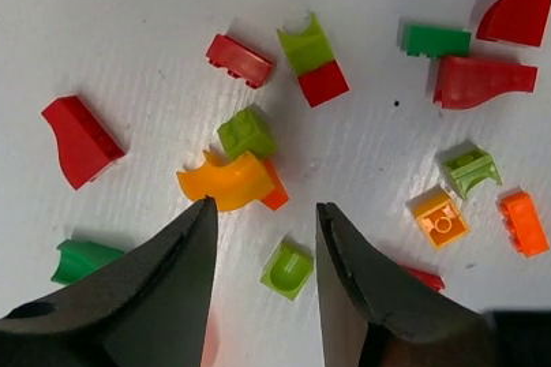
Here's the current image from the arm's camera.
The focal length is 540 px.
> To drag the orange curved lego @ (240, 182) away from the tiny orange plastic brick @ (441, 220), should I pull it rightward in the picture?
no
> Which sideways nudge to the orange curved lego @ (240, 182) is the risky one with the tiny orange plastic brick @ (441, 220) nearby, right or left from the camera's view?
right
